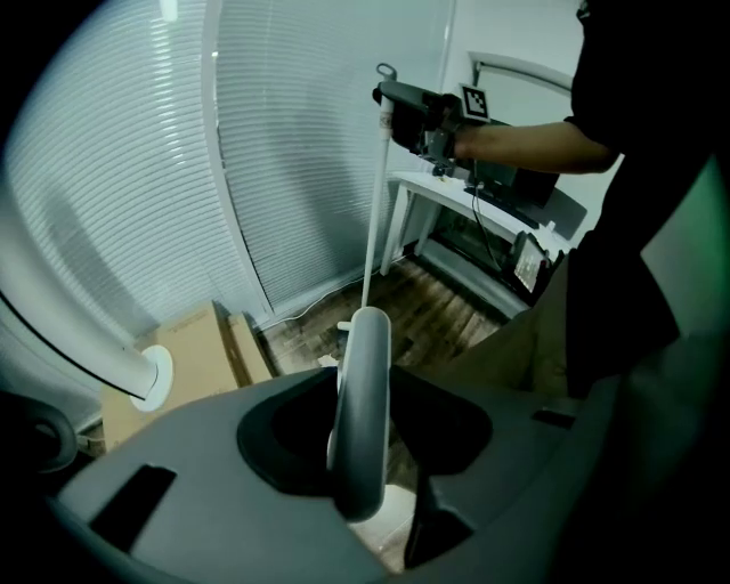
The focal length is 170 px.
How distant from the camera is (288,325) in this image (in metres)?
0.90

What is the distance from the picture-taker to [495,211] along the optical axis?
62.7cm

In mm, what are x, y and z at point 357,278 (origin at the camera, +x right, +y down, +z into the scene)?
(-43, -74, 1194)

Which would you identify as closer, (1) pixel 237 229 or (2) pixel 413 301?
(1) pixel 237 229

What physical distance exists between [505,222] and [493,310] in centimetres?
88.6

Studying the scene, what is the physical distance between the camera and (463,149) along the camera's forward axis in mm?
227

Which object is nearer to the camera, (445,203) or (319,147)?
(319,147)

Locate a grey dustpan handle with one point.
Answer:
[362, 388]

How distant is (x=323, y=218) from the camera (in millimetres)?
759

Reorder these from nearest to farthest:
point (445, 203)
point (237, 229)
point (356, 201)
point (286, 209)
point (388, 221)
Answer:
point (237, 229) → point (286, 209) → point (445, 203) → point (356, 201) → point (388, 221)

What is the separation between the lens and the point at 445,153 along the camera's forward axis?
0.788 ft

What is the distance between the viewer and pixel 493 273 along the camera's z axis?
1.37 meters

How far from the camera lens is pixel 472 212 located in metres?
0.63

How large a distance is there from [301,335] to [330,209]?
0.66 metres

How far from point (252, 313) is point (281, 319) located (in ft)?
0.56

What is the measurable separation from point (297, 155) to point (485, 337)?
143.6 cm

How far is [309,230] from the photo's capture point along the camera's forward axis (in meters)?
0.76

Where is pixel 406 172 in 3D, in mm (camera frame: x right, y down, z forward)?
(251, -684, 878)
